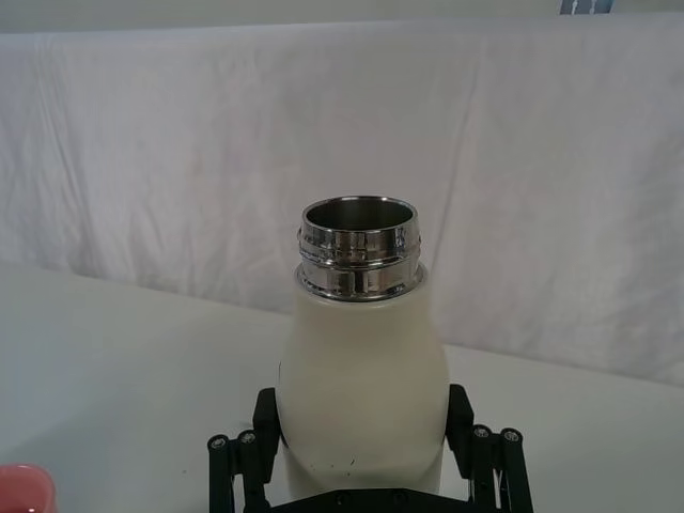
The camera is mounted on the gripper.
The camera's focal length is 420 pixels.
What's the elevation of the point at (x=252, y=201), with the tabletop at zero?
It's 4.4 inches up.
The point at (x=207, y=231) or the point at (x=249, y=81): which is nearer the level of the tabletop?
It's the point at (x=207, y=231).
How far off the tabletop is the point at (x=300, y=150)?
It's 7.0 inches up.
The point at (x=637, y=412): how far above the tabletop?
It's 0.0 inches up.
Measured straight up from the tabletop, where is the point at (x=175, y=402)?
Its height is 0.0 inches.
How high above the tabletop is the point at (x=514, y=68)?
It's 10.4 inches up.
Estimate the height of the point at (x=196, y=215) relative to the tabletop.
It's 3.3 inches up.
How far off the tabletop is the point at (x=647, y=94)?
It's 9.6 inches up.
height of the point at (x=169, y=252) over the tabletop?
Its height is 0.9 inches.
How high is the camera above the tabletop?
It's 10.7 inches up.
